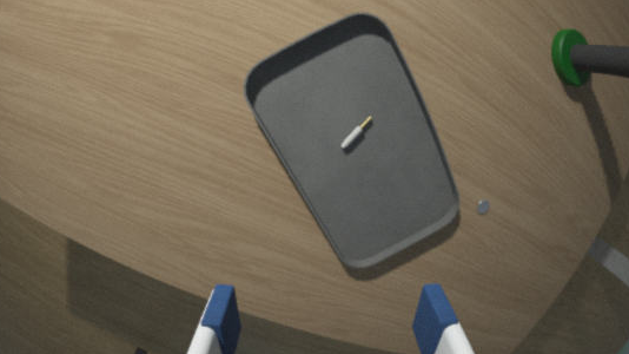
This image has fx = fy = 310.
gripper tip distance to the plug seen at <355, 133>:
27.6 cm
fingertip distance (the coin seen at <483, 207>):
39.3 cm
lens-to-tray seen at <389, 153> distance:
36.2 cm
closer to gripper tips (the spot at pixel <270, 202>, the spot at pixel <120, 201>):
the spot at pixel <270, 202>
